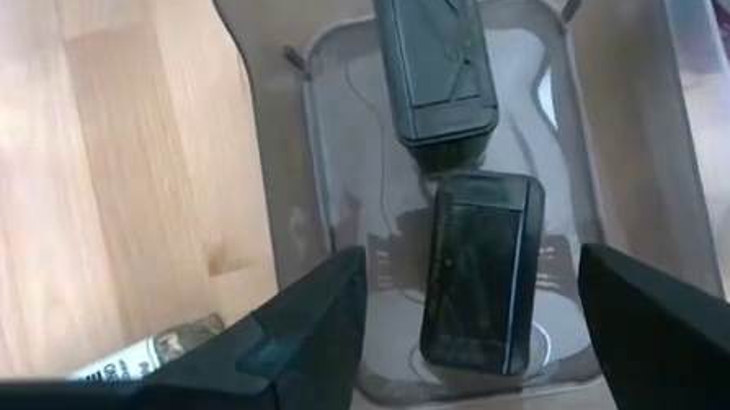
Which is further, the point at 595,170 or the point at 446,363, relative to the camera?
the point at 595,170

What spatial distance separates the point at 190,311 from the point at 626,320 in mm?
213

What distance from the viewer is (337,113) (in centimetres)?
24.6

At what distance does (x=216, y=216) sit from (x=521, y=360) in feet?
0.527

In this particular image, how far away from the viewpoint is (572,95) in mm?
229

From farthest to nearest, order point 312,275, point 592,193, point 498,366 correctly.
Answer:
1. point 592,193
2. point 498,366
3. point 312,275

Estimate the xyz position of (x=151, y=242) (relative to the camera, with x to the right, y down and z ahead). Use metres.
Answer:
(-0.099, 0.017, 0.259)

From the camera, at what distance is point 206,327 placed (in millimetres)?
238

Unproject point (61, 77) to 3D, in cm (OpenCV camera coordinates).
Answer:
(-14.7, -6.3, 27.0)

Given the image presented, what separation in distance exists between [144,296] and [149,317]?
0.010 metres

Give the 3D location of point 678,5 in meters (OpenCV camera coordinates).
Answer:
(0.096, -0.061, 0.151)

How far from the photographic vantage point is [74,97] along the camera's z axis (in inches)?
10.57

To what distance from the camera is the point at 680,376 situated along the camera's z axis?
68mm

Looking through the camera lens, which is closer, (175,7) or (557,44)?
(557,44)

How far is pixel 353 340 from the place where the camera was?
0.321 feet

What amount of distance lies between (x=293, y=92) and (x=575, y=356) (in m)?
0.174

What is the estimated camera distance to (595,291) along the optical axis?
3.69 inches

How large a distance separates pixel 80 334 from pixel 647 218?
0.266 meters

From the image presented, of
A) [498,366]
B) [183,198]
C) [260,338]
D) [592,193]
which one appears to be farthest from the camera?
[183,198]

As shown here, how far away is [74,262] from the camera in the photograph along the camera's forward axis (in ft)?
0.868

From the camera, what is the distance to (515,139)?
233 millimetres

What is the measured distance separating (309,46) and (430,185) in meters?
0.086

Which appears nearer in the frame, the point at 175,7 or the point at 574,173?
the point at 574,173
